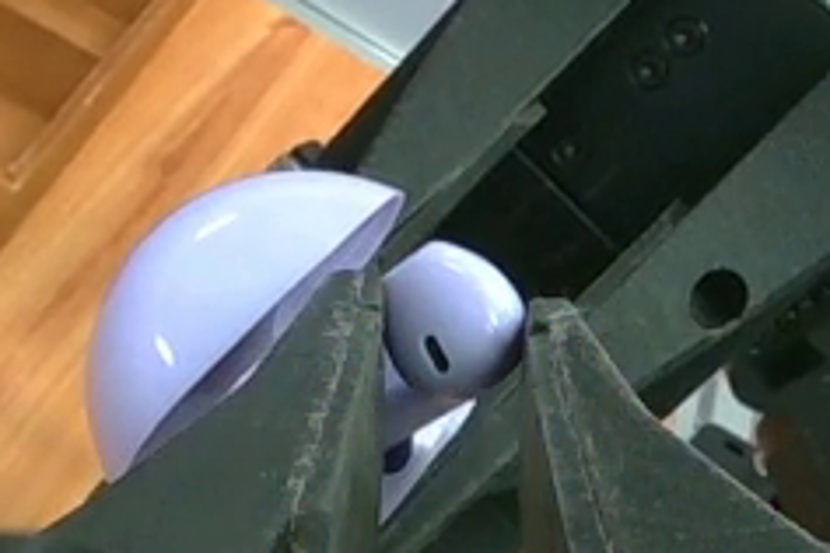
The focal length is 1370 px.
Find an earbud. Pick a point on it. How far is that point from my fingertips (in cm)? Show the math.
Where the fingertips would meet: at (449, 319), depth ≈ 14.9 cm
Earbud: at (453, 309), depth ≈ 13.9 cm
Forward = object depth - fingertip depth = 13.9 - 14.9 = -1.0 cm
Right of the fingertips ≈ 0.1 cm
Down from the fingertips ≈ -0.2 cm
Total distance = √(forward² + right² + down²) = √((-1.0)² + 0.1² + (-0.2)²) = 1.0 cm
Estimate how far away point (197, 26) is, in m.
0.677
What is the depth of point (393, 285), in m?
0.148
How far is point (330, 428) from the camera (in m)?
0.101
